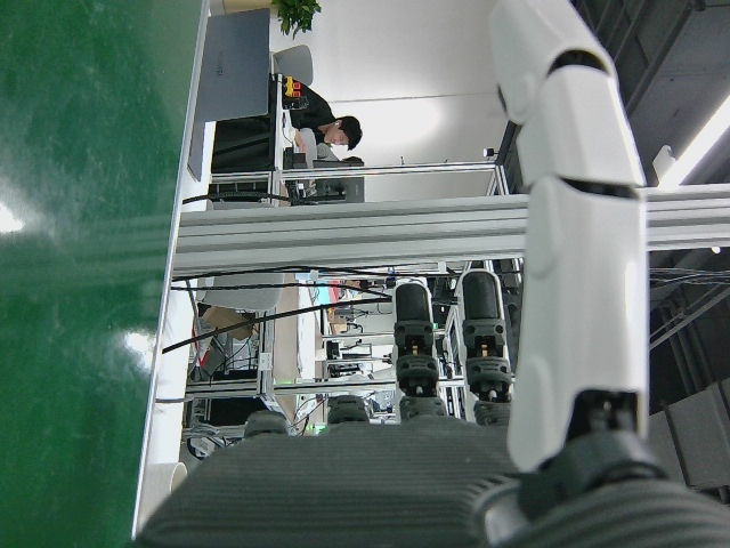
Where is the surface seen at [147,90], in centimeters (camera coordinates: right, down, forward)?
(-13.5, -11.5, 32.6)

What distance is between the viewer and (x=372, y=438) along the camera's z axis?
0.11 metres

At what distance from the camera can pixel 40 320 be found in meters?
0.20

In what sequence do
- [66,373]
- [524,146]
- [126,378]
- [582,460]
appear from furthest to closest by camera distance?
[126,378] → [66,373] → [524,146] → [582,460]

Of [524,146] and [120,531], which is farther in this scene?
[120,531]

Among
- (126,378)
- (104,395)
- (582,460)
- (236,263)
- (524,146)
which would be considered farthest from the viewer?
(236,263)

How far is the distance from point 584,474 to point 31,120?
0.22m

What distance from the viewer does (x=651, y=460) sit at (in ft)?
0.27

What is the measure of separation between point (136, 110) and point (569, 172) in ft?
0.93

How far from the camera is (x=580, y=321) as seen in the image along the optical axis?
0.09 metres

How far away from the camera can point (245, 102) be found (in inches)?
44.27

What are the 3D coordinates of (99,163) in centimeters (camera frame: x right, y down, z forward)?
(-12.9, -5.5, 25.6)

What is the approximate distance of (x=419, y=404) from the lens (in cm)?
20.7

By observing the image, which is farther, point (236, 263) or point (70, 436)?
point (236, 263)

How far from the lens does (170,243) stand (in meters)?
0.36

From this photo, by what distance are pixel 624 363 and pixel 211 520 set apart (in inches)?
2.80

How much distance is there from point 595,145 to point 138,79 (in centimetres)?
29.5

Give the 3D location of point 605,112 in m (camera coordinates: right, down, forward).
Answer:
(0.043, -0.030, 0.096)

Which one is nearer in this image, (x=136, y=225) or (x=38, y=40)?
(x=38, y=40)

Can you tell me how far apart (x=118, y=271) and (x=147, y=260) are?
0.04m

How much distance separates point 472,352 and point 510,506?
0.431 feet

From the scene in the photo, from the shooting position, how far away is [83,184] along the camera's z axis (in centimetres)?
24.0

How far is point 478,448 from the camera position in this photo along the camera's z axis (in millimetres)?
105
